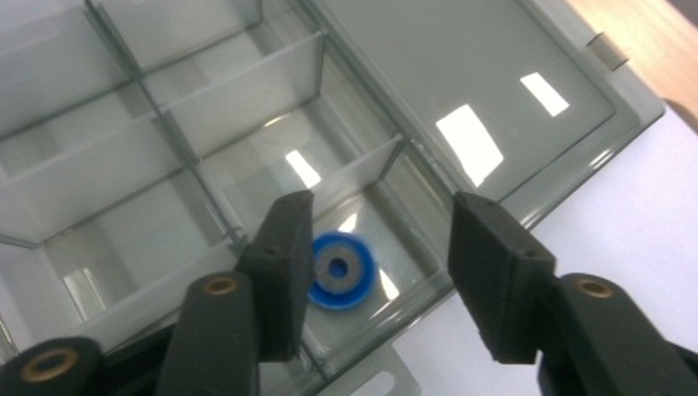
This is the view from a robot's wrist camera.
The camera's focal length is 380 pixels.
Prompt: What distance is the spot at (533, 215) from the camera at?
Response: Approximately 166 millimetres

Prompt: What distance is the spot at (371, 270) from the camera at?
Response: Approximately 146 millimetres

Prompt: What distance is the spot at (639, 213) from the camera at?
Response: Approximately 181 millimetres

Prompt: What distance is the spot at (292, 386) from the camera at?
Response: Approximately 136 millimetres

Prompt: What distance is the spot at (595, 303) from the camera at?
Response: Approximately 62 millimetres

Prompt: What distance is the spot at (661, 55) from the camera at?
Response: Approximately 235 millimetres

Prompt: How far off is the spot at (0, 23) from whoever took this picture?
Response: Approximately 162 millimetres

Prompt: So how far is the spot at (595, 303) from the spot at (371, 270)?
Response: Approximately 90 millimetres

